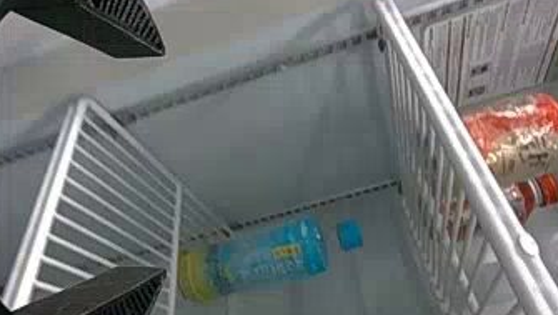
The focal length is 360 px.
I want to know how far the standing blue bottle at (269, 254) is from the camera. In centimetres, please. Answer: 37.7
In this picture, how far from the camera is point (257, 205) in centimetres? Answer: 54.8
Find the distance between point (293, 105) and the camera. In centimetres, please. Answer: 39.6
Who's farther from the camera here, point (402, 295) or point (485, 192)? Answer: point (402, 295)
